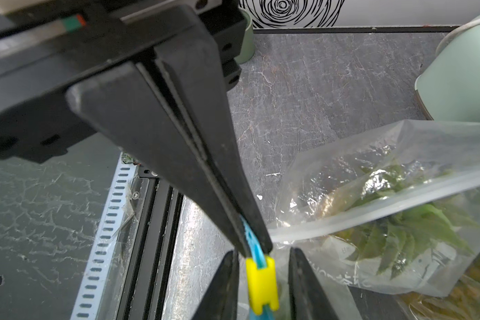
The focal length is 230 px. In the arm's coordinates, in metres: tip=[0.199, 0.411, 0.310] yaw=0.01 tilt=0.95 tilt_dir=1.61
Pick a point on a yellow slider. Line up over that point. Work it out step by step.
Yellow slider: at (262, 284)
Going straight down, the gripper lands at: (264, 259)
Error right in the image ≈ 0.000 m
Error up in the image ≈ -0.007 m
Image right, in the arm's axes = (cos(yaw), sin(yaw)) = (cos(0.01), sin(0.01)) = (1.000, 0.010)
Image up, in the arm's axes = (-sin(yaw), cos(yaw)) = (-0.010, 1.000)
Move = error right · image right + error up · image up = 0.000 · (1.000, 0.010) + (-0.007) · (-0.010, 1.000) = (0.000, -0.007) m
Goal = tip + move = (0.199, 0.411) + (0.000, -0.007) = (0.199, 0.404) m
Distance to move = √(0.000² + (-0.007)²) = 0.007 m
Lined up before the move (within 0.02 m)? 0.007 < 0.02, so yes
